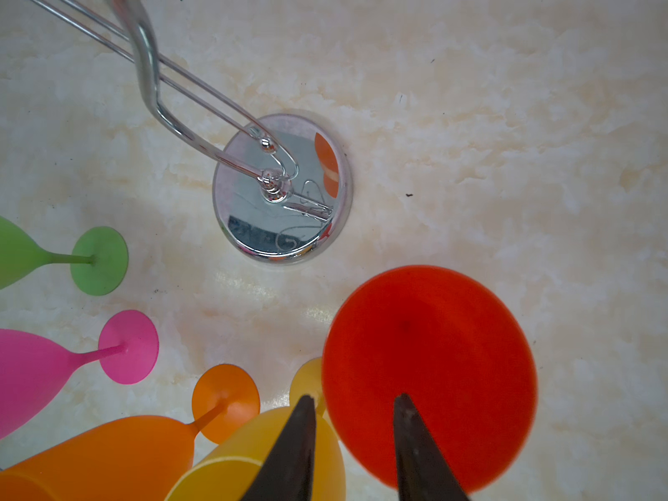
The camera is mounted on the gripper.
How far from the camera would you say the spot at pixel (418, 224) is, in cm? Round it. 27 cm
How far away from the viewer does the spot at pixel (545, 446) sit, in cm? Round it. 23 cm
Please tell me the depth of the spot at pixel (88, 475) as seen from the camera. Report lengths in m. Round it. 0.15 m
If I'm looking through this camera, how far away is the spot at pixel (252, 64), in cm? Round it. 32 cm
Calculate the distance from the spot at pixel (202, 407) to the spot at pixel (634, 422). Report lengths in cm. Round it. 40 cm
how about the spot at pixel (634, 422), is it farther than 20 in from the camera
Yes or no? No
